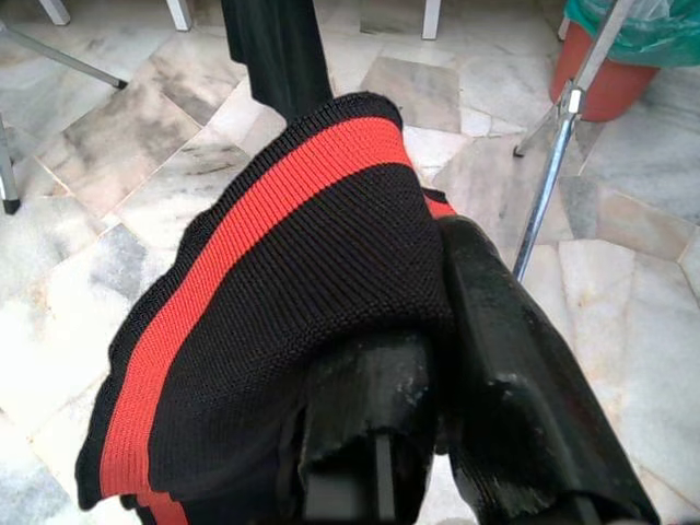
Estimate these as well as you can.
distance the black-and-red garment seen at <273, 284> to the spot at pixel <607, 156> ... 118.7 cm.
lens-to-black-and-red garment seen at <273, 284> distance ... 6.9 cm.
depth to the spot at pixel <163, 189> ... 102.5 cm.
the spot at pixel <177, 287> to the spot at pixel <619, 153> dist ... 120.4 cm.
